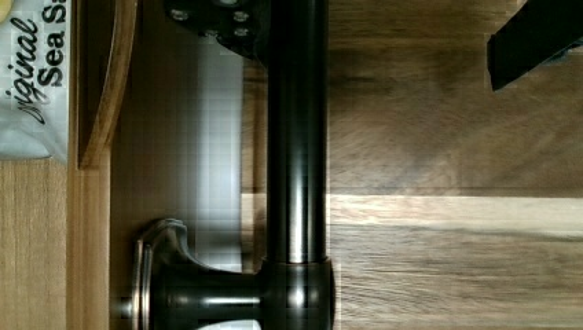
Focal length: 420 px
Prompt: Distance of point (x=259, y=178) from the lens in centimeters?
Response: 21.0 centimeters

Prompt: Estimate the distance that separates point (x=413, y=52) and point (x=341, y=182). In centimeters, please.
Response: 7.3 centimeters

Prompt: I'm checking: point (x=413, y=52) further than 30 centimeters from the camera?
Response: no

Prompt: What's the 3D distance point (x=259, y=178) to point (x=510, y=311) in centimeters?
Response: 13.9 centimeters

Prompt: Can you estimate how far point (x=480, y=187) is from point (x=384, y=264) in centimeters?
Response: 6.0 centimeters

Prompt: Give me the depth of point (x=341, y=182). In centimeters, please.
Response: 21.0 centimeters

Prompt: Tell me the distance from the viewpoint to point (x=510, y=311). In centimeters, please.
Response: 20.8 centimeters

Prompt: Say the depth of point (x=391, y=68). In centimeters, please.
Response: 21.0 centimeters

